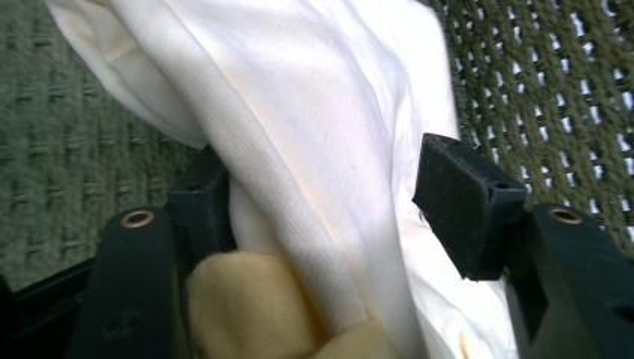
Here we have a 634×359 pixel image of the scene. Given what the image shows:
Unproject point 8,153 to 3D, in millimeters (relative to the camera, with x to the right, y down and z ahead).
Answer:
(-135, -12, 141)

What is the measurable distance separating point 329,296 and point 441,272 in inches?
2.67

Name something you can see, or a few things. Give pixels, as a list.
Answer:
- cloth (314, 97)
- fabric (247, 299)

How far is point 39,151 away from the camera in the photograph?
0.14m

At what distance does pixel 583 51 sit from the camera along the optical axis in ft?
0.44

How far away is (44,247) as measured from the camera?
0.445 ft

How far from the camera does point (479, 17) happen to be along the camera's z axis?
0.19 m

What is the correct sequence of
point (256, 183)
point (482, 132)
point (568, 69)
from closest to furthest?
1. point (256, 183)
2. point (568, 69)
3. point (482, 132)

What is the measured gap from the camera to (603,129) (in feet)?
0.42

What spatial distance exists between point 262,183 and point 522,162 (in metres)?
0.15

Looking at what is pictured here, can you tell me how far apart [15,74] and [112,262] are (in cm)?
14.9

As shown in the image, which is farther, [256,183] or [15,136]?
[15,136]

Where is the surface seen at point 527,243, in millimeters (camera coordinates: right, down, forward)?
(48, 15, 74)

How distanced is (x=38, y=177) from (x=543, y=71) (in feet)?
0.77

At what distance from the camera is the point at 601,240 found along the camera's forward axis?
68 mm

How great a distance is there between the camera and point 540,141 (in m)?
0.15

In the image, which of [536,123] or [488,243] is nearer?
[488,243]

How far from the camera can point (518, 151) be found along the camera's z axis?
16.8cm
